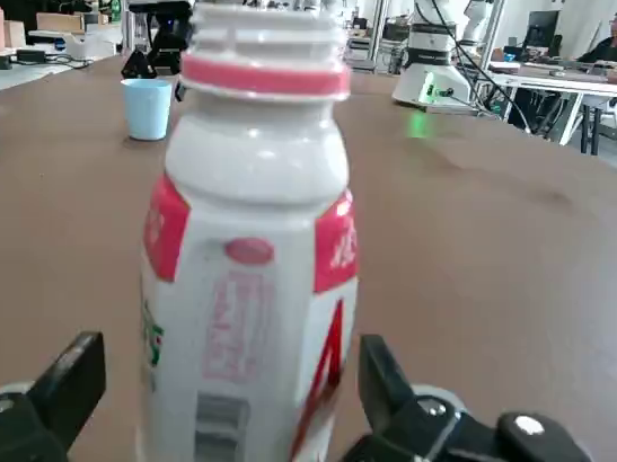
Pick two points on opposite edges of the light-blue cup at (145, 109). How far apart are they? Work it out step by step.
True size ≈ 6.3 cm
Edge pixels: (125, 109), (168, 109)
Size in the image = 168 − 125 = 43 px
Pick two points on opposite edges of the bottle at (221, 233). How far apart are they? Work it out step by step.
True size ≈ 5.3 cm
Edge pixels: (143, 231), (355, 237)
Size in the image = √((355 − 143)² + (237 − 231)²) = 212 px
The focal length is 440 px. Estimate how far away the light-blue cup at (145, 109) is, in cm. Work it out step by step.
Depth = focal length × true size / size in the image = 440 × 6.3 / 43 = 64.5 cm
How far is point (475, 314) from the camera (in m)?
0.33
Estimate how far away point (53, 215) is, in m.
0.42
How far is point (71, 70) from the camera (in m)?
1.24
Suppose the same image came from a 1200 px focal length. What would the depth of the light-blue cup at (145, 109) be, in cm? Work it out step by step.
Depth = focal length × true size / size in the image = 1200 × 6.3 / 43 = 175.8 cm
